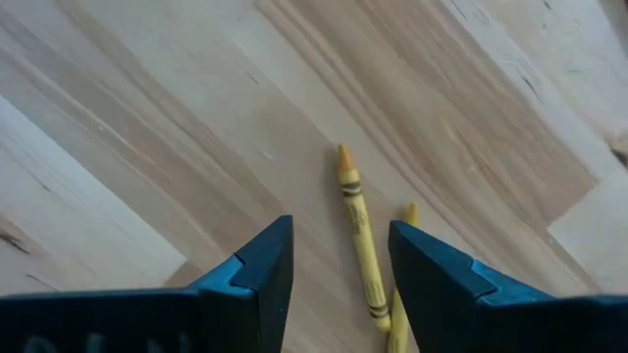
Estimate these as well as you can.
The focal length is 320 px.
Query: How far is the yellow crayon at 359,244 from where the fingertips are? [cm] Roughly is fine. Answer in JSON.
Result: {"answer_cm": 4}
